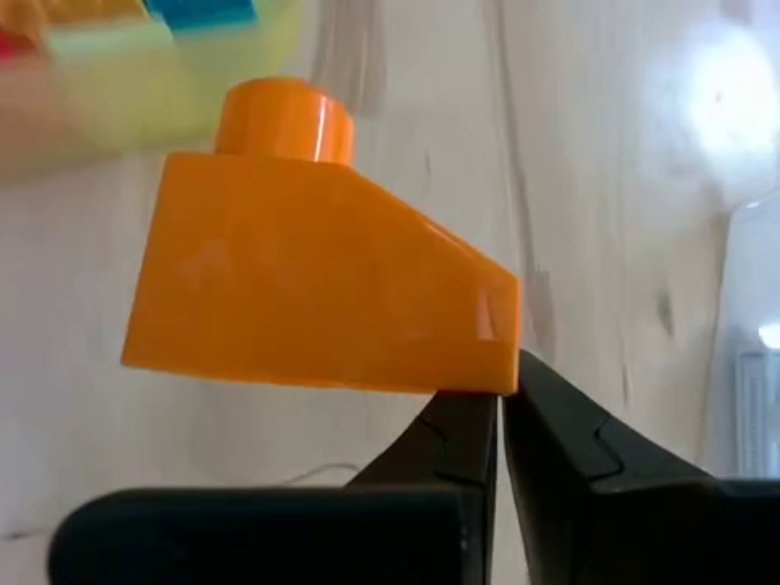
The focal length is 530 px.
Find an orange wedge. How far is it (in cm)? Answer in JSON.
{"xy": [317, 268], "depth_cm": 9.0}
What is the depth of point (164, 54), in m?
0.154
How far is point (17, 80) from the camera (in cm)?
12.9
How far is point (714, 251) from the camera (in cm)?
26.5
